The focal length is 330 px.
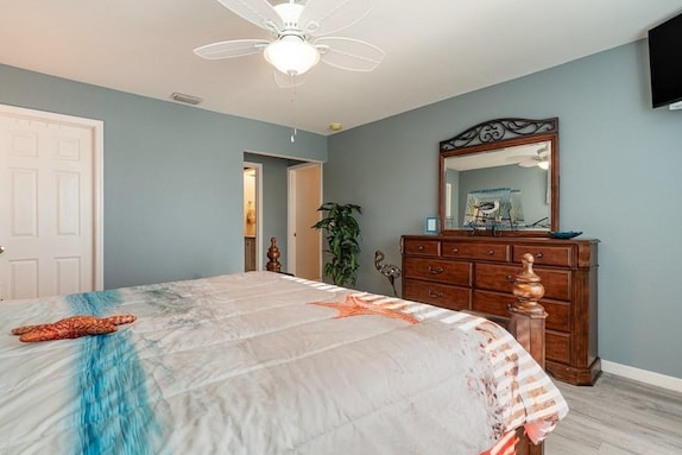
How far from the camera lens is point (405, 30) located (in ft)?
7.47

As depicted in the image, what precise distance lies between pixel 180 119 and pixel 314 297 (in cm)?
302

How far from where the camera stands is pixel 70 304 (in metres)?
1.50

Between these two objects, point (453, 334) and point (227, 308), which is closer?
point (453, 334)

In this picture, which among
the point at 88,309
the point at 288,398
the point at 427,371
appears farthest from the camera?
the point at 88,309

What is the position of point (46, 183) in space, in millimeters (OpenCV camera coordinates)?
(-2675, -401, 2963)

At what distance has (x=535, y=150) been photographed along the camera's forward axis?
9.73 feet

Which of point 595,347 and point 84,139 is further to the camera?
point 84,139

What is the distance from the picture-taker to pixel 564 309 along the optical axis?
244 cm

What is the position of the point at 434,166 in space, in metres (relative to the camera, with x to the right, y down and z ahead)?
(1.04, -0.68, 3.76)

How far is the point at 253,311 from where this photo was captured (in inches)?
55.3

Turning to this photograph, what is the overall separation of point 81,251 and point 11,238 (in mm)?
501

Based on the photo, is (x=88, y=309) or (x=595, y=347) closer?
(x=88, y=309)

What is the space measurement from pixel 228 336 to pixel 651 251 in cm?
293

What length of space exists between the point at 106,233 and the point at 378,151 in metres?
3.18

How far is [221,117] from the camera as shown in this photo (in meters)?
3.96

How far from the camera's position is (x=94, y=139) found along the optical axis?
317 centimetres

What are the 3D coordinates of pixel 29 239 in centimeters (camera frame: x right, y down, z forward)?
(-276, 10, 288)

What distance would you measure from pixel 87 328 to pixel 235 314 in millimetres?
494

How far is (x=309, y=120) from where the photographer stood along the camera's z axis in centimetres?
433

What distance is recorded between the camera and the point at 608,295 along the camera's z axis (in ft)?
8.64

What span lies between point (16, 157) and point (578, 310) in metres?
4.68

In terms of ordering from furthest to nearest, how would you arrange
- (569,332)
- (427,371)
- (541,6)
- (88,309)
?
(569,332), (541,6), (88,309), (427,371)
